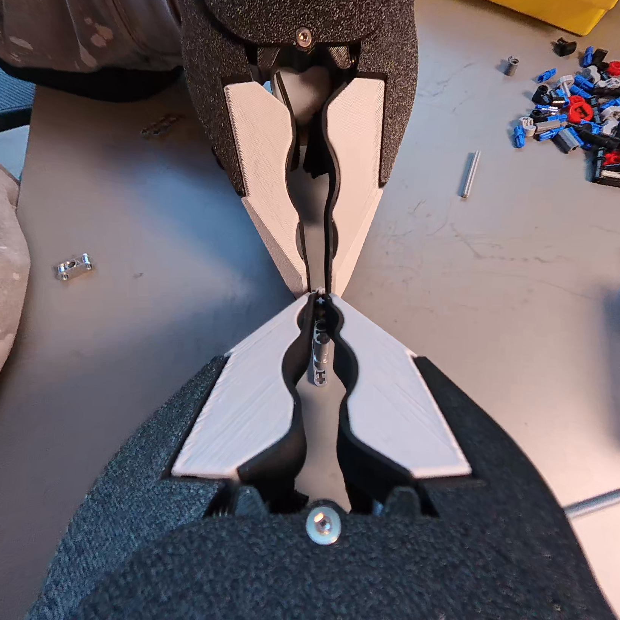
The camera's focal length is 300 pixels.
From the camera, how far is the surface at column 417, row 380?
Approximately 85 mm.
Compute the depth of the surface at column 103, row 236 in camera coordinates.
Approximately 223 mm.
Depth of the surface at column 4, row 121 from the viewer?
Approximately 343 mm.
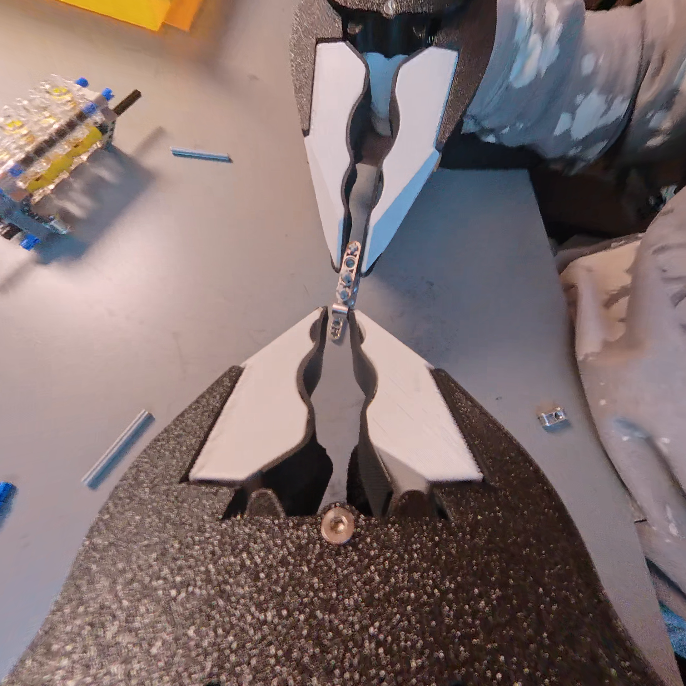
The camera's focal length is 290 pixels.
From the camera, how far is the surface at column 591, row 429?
Approximately 218 mm.
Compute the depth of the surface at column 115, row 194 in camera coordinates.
Approximately 191 mm.
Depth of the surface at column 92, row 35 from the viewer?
Approximately 228 mm.
